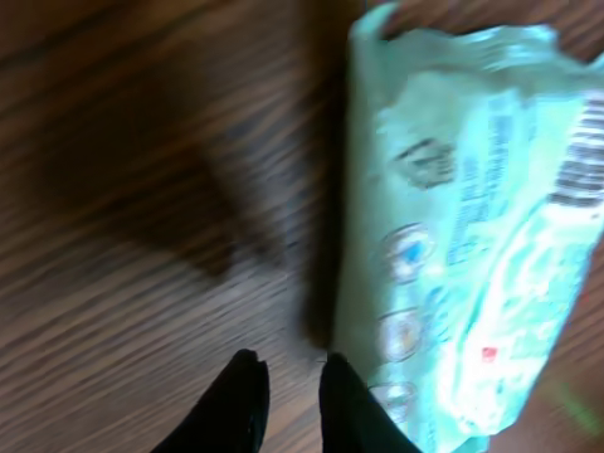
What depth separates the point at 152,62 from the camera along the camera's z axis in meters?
0.078

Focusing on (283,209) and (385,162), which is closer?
(385,162)

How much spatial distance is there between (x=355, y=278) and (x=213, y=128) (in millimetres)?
47

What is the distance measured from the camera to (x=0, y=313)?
3.68 inches

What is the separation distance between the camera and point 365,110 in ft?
0.262

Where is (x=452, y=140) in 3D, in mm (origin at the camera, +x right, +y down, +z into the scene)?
(28, -16, 78)

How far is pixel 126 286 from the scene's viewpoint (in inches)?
3.91

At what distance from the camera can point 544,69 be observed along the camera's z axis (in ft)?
0.285

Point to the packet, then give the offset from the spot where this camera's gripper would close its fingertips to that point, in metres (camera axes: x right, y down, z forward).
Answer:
(476,215), offset (0.040, -0.036, -0.009)

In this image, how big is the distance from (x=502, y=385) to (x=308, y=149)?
0.082 meters

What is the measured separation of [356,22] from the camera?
0.085 metres

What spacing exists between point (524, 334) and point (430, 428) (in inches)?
1.36

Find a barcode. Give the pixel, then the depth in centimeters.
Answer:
(592,150), 8.7 centimeters

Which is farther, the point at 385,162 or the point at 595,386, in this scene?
the point at 595,386

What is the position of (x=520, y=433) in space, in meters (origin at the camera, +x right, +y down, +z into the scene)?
(0.104, 0.099, 0.196)

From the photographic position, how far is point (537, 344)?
4.26 inches

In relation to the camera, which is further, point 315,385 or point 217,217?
point 315,385

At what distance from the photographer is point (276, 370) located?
0.129m
